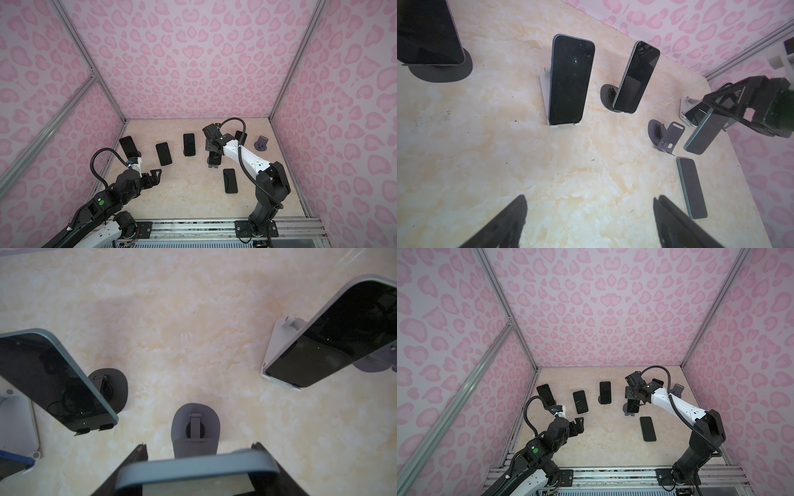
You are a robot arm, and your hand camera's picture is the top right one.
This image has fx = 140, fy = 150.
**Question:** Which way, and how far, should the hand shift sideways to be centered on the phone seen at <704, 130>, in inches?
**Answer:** right 10.0

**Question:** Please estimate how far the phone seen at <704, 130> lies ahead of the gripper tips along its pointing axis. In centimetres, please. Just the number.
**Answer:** 20.2

